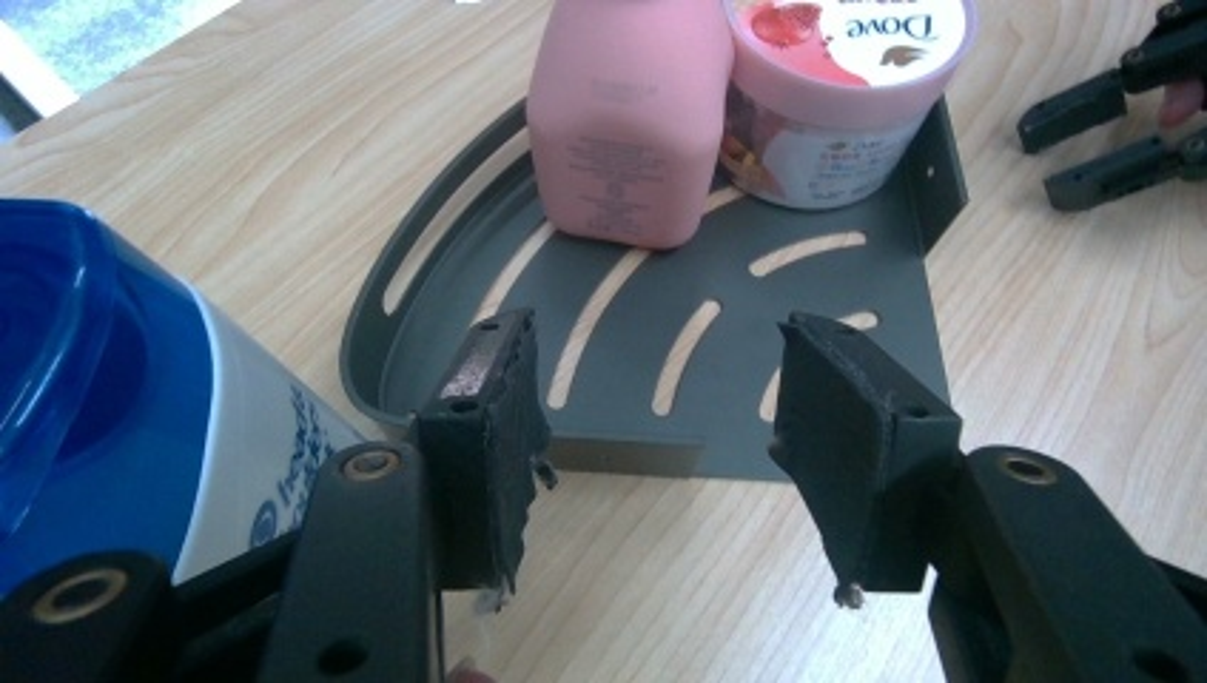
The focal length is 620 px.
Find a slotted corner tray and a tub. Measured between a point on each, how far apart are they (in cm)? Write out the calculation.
Slotted corner tray: at (855, 305), depth: about 25.7 cm
Tub: at (838, 92), depth: about 21.9 cm
Offset in the image plane: about 7.7 cm
Depth offset = 25.7 - 21.9 = 3.8 cm
Distance = sqrt(offset in the image plane^2 + depth offset^2) = sqrt(7.7^2 + 3.8^2) = 8.6 cm
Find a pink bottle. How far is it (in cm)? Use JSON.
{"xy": [627, 120], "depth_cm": 20.0}
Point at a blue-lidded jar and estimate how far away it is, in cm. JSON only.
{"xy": [98, 414], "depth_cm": 7.4}
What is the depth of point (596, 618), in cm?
20.6
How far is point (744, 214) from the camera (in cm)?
27.8
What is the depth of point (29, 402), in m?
0.07
